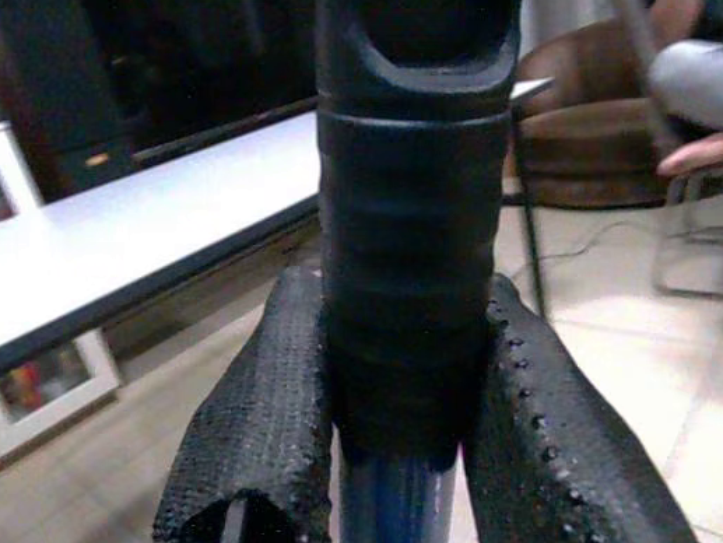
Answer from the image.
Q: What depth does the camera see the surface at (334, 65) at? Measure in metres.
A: 0.061
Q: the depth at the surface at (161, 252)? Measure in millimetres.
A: 554
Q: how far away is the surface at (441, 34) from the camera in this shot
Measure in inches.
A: 2.5
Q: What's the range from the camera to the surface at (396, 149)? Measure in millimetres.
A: 61
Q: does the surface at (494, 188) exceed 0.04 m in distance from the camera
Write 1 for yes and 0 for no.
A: 1
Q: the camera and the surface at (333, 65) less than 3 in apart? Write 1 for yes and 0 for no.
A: 1
